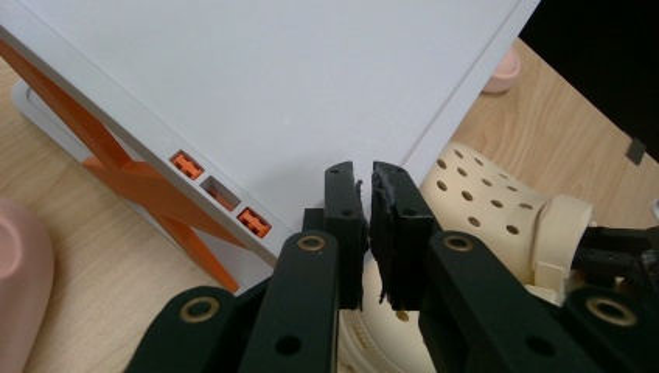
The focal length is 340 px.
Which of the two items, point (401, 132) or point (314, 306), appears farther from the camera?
point (401, 132)

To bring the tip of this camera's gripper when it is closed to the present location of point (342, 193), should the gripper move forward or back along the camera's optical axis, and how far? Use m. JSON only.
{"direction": "back", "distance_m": 0.026}

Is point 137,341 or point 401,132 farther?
point 137,341

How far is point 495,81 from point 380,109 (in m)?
0.35

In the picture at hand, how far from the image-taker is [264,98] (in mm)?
103

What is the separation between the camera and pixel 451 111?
133 millimetres

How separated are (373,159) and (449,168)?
183mm

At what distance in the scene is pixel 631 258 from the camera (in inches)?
8.74

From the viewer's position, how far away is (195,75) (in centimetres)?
9.8

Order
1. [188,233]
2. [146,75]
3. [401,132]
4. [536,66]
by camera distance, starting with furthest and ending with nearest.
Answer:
[536,66]
[188,233]
[401,132]
[146,75]

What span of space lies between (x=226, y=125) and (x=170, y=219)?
4.20 inches

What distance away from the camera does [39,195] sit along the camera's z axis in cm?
23.9

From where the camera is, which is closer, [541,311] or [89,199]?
[541,311]

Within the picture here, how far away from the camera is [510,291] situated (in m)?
0.06

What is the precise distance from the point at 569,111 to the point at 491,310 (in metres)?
0.52

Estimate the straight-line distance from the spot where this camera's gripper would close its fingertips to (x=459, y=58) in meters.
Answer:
0.09

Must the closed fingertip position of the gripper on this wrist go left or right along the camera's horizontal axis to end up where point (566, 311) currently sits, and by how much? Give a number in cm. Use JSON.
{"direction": "right", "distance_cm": 3.1}

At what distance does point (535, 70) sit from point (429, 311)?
509mm

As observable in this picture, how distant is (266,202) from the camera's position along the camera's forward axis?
3.62 inches

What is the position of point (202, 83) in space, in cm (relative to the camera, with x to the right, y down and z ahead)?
(-3.7, -3.0, 9.8)

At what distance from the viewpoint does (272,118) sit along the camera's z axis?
0.333ft

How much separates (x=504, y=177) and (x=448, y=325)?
0.25 m

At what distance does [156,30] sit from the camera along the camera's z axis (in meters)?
0.10

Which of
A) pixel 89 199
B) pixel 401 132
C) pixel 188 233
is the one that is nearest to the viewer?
pixel 401 132

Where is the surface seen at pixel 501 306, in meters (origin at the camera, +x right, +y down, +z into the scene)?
(0.028, 0.020, 0.055)

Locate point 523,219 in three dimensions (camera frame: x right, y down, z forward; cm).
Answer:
(14.3, 2.5, 24.9)

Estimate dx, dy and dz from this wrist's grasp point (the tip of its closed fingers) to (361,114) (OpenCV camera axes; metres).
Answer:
(0.001, -0.026, 0.002)
